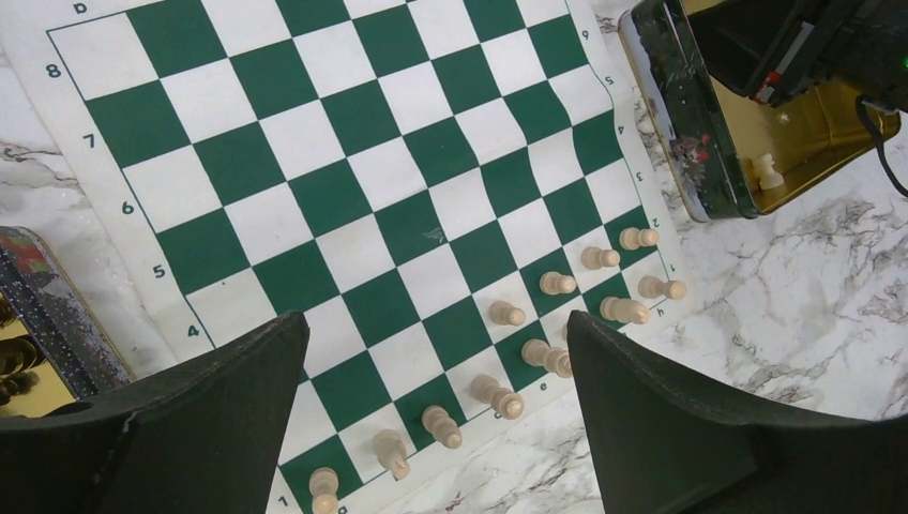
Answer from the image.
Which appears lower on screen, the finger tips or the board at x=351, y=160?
The finger tips.

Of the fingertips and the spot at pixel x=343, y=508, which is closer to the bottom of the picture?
The spot at pixel x=343, y=508.

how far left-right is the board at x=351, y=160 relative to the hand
55 mm left.

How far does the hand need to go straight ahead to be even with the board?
144 mm.

